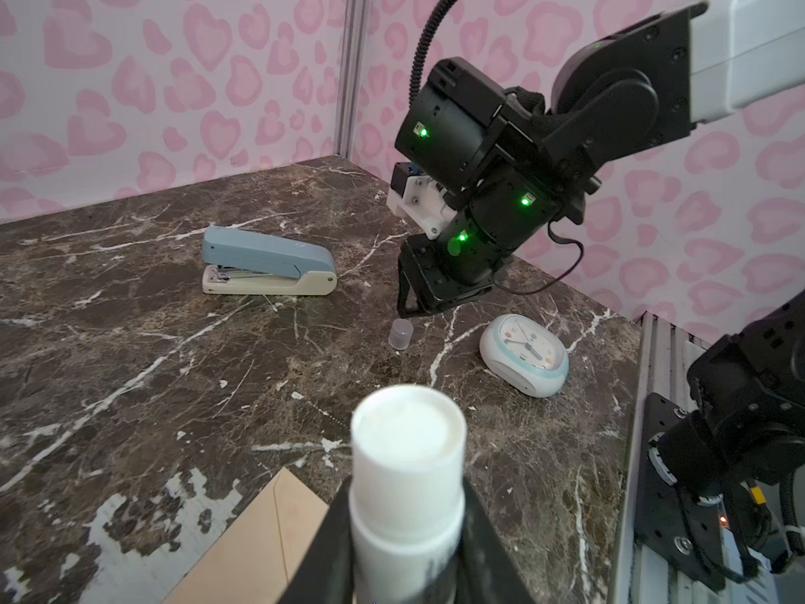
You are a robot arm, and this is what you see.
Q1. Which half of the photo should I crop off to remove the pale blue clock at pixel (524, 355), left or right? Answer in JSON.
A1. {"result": "right"}

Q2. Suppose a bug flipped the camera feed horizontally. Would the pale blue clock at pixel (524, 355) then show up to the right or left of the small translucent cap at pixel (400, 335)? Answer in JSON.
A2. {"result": "left"}

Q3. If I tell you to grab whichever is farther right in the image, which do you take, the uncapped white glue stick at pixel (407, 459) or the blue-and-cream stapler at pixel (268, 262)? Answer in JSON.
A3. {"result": "the uncapped white glue stick"}

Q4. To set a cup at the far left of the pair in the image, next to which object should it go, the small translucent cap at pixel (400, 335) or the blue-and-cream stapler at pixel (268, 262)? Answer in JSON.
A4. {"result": "the blue-and-cream stapler"}

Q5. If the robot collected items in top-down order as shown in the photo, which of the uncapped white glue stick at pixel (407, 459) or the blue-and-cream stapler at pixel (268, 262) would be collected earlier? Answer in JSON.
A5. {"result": "the blue-and-cream stapler"}

